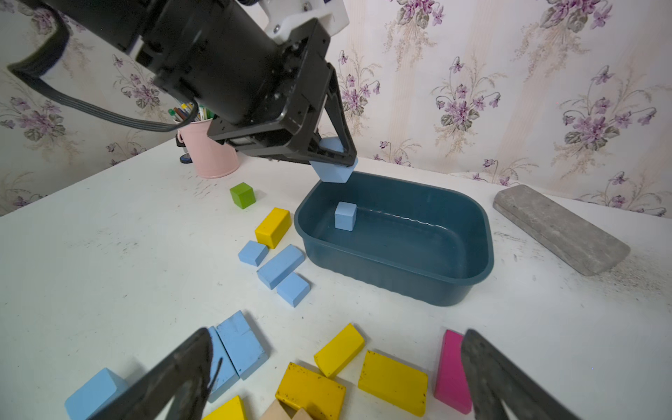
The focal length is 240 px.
Operator: Compared to the blue brick seen at <243, 347>, is the block seen at <388, 379> more to the left or to the right in this photo?
Options: left | right
Robot: right
Operator: Should the blue brick seen at <243, 347> go down or up in the frame in order to reach the small blue cube seen at <346, 209>?
Options: down | up
Robot: up
Operator: On which side of the gripper does the small blue cube seen at <346, 209> appear in the picture, right or left?
Options: left | right
Robot: right
Operator: Taking the block seen at <388, 379> as the reference, is the small blue cube seen at <346, 209> closer or farther from the camera's point of view?
Options: farther | closer
Robot: farther
Operator: When the blue brick seen at <243, 347> is moved over to the small blue cube seen at <346, 209>, does it end up farther from the camera or closer to it?
Options: closer | farther
Robot: farther
Operator: In screen terms, is the small blue cube seen at <346, 209> up or down from the block seen at <388, 379>?
Options: down | up
Robot: up
